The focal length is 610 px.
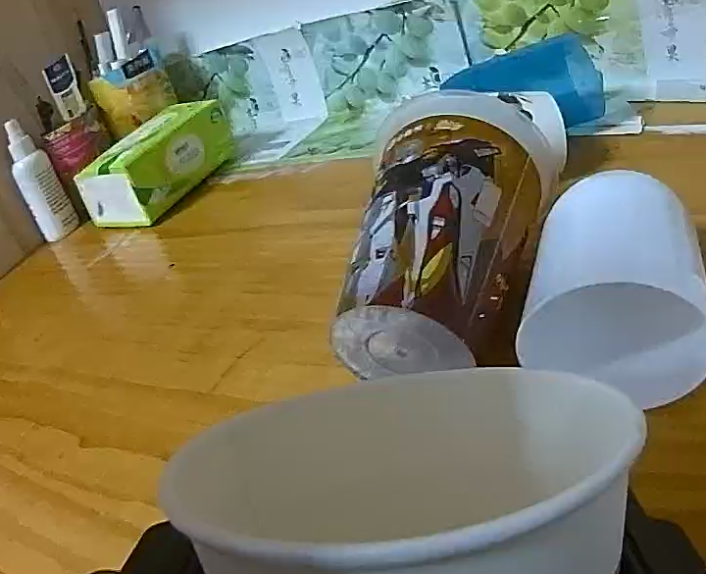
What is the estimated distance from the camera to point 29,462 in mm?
278

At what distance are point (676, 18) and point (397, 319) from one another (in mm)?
362

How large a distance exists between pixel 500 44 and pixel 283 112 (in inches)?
9.47

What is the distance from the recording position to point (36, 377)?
35.0cm

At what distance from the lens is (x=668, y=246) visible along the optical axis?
0.586 ft

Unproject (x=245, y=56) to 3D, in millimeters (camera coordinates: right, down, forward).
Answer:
(-114, -235, 585)

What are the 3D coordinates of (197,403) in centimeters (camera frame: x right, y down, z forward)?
(-7.3, 5.4, 27.4)

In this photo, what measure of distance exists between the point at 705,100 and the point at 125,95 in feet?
1.73

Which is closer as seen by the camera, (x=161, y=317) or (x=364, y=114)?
(x=161, y=317)

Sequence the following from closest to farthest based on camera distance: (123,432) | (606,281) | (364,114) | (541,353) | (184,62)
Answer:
(606,281), (541,353), (123,432), (364,114), (184,62)

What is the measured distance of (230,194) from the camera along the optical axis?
0.49 meters

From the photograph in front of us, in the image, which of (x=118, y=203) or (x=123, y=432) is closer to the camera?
(x=123, y=432)

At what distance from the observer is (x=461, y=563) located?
59 mm

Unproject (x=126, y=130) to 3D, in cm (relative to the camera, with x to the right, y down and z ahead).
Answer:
(-23.8, -16.1, 58.5)

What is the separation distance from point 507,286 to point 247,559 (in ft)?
0.58

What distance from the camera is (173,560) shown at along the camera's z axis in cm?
8.5

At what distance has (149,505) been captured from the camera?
0.23 meters

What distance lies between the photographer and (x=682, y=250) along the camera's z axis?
0.18 meters

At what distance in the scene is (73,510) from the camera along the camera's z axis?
0.786 ft

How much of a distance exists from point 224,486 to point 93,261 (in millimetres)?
446

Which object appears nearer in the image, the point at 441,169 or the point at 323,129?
the point at 441,169

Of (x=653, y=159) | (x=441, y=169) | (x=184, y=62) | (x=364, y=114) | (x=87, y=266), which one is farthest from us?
(x=184, y=62)

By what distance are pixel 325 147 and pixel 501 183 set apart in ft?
0.99
